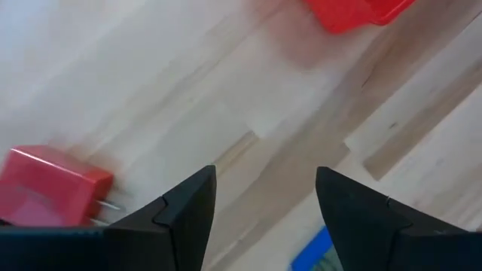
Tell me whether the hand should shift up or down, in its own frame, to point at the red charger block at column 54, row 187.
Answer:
down
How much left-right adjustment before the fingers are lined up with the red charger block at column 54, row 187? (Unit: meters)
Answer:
0.132 left
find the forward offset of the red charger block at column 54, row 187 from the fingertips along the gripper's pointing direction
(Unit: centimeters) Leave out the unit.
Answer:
3.9
